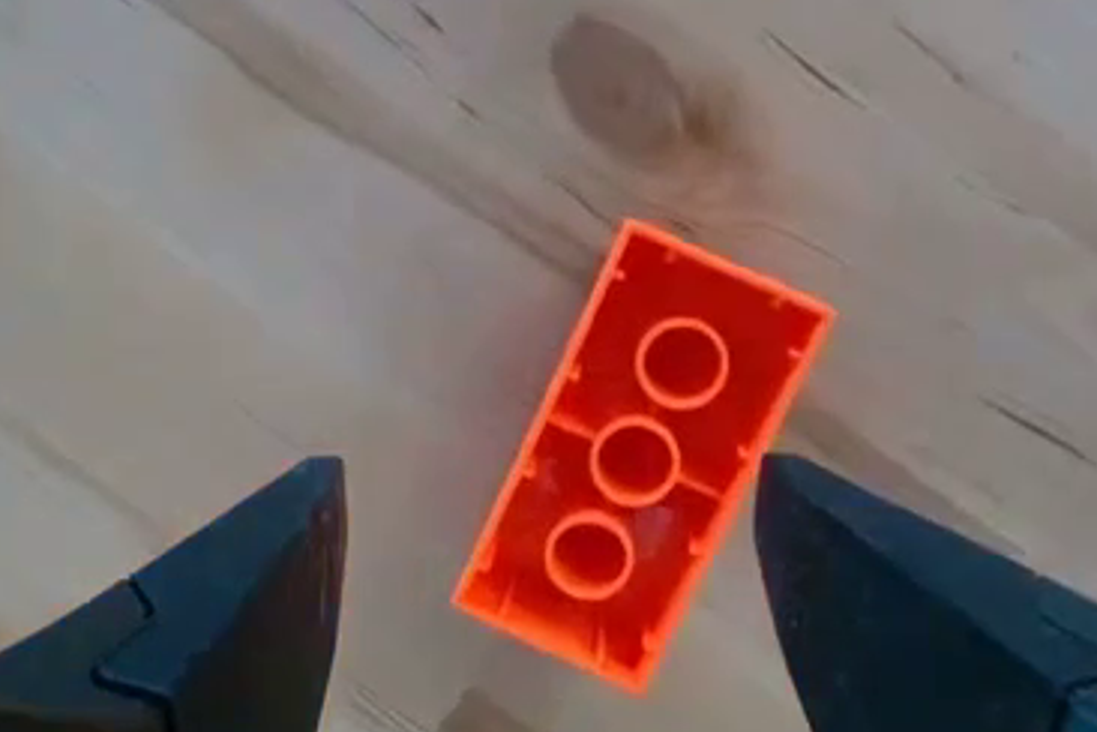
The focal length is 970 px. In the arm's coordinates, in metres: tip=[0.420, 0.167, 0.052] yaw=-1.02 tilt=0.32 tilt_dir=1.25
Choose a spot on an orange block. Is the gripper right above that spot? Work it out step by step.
Orange block: pixel (645, 454)
Where the gripper would land: (589, 425)
Gap right in the image ≈ 0.009 m
Gap up in the image ≈ -0.005 m
Image right, in the arm's axes = (cos(yaw), sin(yaw)) = (cos(-1.02), sin(-1.02)) = (0.523, -0.852)
Image up, in the arm's axes = (-sin(yaw), cos(yaw)) = (0.852, 0.523)
Move = gap right × image right + gap up × image up = 0.009 × (0.523, -0.852) + (-0.005) × (0.852, 0.523) = (0.000, -0.010) m
Target = tip + move = (0.420, 0.167) + (0.000, -0.010) = (0.420, 0.157) m
Length of the move = √(0.000² + (-0.010)²) = 0.010 m
Lined up (within 0.02 m)? 0.010 < 0.02, so yes
